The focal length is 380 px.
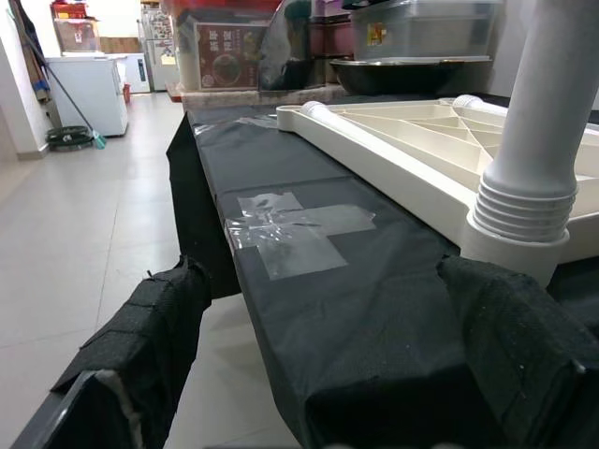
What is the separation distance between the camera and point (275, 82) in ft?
3.67

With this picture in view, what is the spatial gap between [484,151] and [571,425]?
35.0 centimetres

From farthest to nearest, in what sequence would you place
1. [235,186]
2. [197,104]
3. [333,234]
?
[197,104] → [235,186] → [333,234]

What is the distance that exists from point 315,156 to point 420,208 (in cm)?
20.2

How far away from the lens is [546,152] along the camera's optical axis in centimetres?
18.6

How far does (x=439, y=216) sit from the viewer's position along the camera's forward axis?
0.919 ft

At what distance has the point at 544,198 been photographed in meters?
0.19

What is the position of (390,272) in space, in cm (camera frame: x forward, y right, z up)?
(23.6, 5.5, -3.0)

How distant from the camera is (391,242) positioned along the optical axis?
273 millimetres

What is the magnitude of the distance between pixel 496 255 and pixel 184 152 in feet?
2.46

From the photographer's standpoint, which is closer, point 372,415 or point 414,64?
point 372,415

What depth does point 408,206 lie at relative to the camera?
32.1 centimetres

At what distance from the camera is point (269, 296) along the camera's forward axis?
21.5 centimetres

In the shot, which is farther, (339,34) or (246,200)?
(339,34)

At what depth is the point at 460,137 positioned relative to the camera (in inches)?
17.78

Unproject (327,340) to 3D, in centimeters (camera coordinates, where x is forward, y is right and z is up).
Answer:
(18.3, 1.2, -5.6)

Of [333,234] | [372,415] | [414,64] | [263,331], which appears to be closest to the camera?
[372,415]

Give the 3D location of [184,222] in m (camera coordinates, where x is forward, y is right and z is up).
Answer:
(0.930, -0.285, 0.003)

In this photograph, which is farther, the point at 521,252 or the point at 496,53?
the point at 496,53

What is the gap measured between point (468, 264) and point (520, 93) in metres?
0.14

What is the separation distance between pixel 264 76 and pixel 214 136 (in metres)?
0.61

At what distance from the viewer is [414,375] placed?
162mm

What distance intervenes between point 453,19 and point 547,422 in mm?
988
